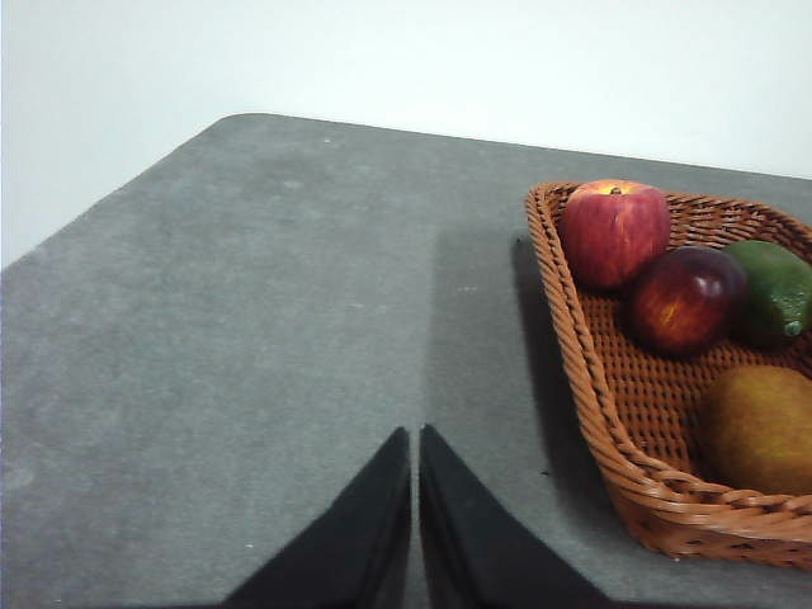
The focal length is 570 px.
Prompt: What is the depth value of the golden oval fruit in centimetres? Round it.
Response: 24 cm

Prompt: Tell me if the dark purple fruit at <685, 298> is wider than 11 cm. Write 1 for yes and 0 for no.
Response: 0

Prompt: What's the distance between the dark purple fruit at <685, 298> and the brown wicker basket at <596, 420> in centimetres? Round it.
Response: 14 cm

